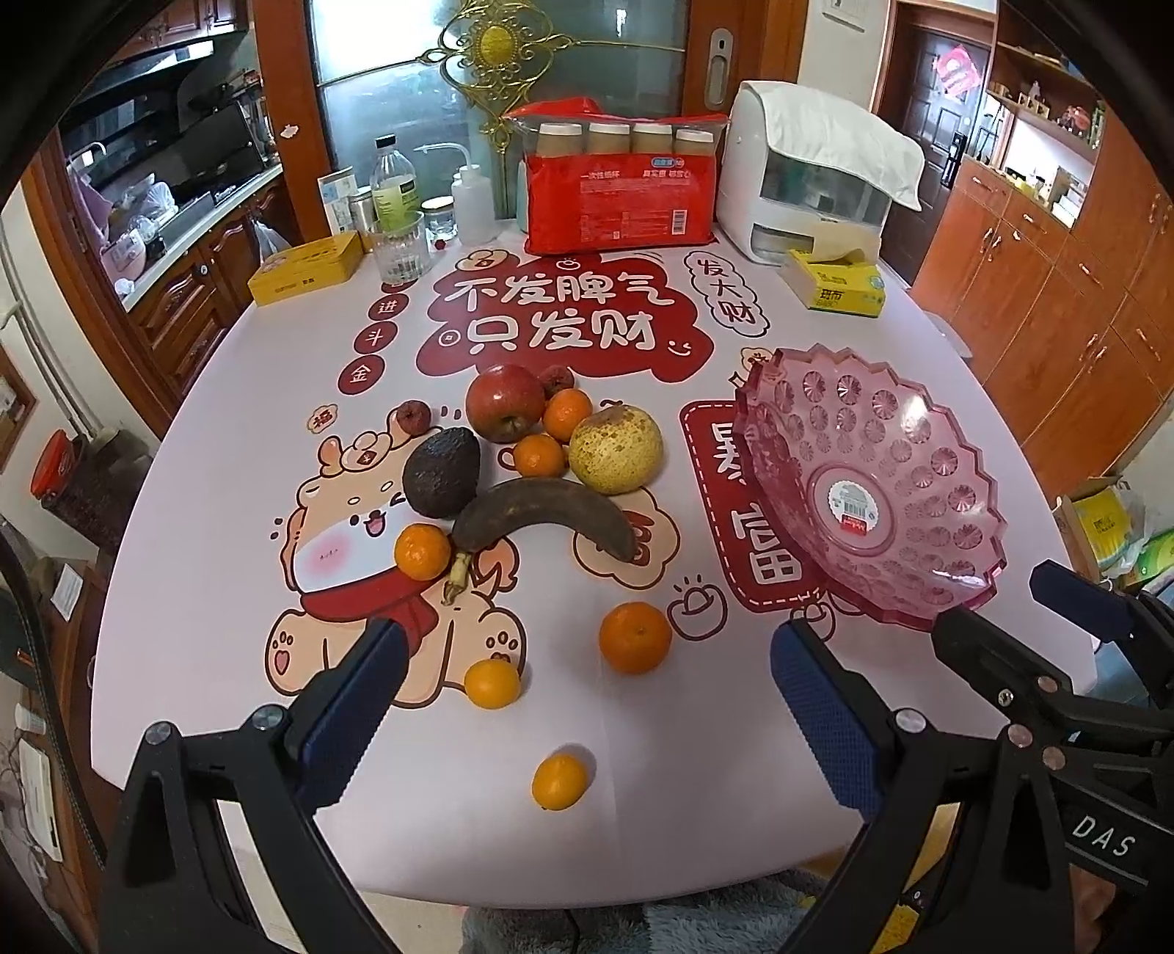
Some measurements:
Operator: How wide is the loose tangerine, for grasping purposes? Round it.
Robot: 5 centimeters
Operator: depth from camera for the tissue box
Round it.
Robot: 49 centimeters
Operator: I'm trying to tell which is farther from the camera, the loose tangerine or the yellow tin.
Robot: the yellow tin
